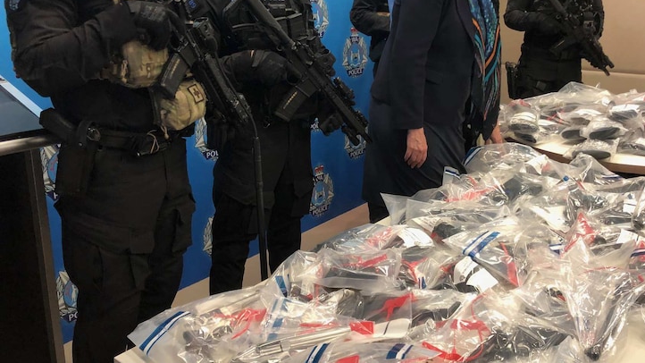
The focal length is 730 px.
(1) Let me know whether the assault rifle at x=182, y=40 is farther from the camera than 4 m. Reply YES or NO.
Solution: NO
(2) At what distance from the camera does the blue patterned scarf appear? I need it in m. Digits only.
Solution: 2.46
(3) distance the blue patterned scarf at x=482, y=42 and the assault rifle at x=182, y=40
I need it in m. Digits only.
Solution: 0.97
